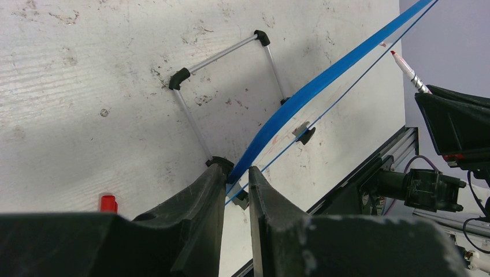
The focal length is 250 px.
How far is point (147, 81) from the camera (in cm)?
23.7
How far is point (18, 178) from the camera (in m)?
0.181
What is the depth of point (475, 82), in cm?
63.2
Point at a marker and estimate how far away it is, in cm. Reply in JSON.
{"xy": [422, 89], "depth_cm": 30.0}
